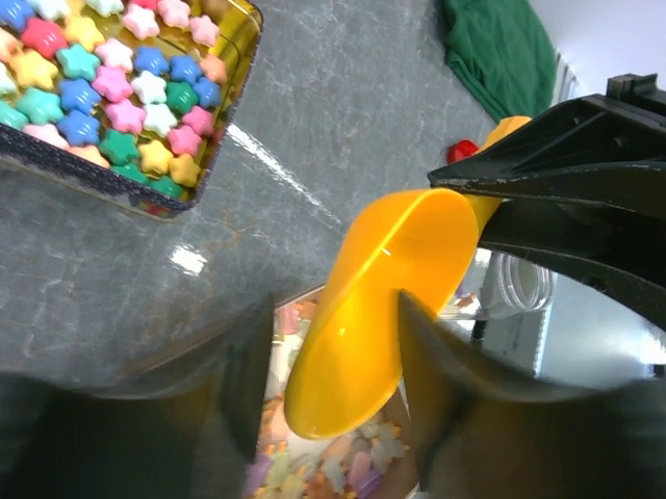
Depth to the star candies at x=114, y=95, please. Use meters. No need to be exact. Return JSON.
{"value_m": 0.27}
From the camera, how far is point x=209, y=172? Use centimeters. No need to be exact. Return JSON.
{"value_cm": 27}
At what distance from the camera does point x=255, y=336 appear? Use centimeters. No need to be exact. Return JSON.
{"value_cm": 11}
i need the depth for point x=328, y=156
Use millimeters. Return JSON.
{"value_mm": 395}
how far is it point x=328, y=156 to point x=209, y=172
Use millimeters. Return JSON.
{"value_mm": 153}
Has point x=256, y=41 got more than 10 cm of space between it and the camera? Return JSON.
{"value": true}
